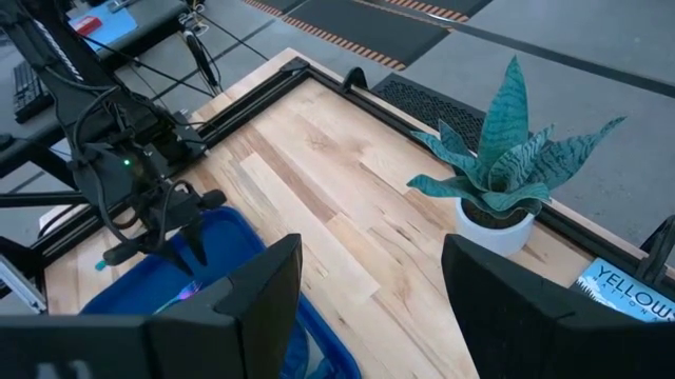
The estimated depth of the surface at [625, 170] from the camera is 1437 mm.
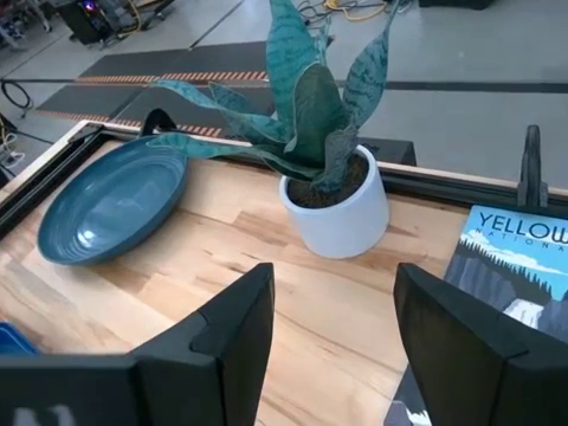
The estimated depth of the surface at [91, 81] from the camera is 4254 mm.
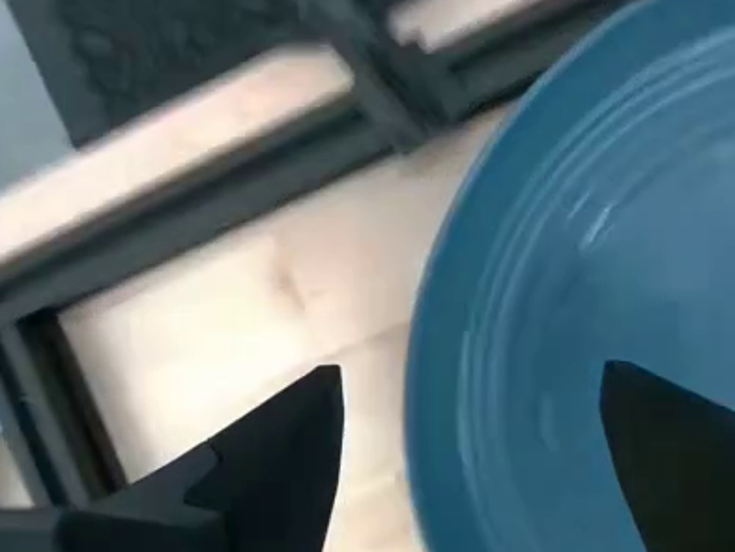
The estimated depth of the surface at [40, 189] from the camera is 219 mm.
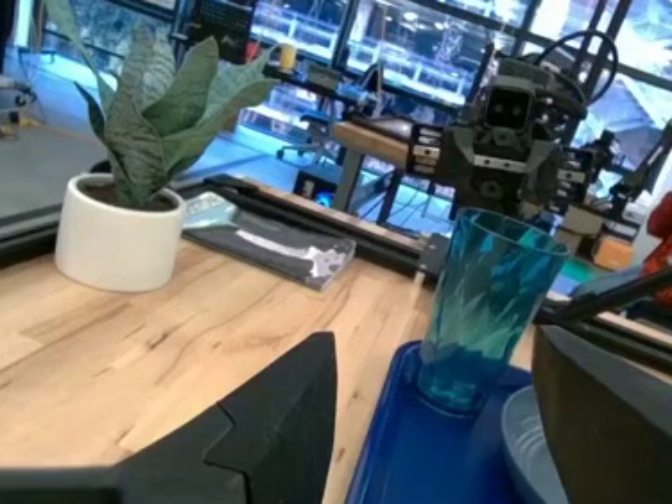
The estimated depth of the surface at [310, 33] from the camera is 4559 mm.
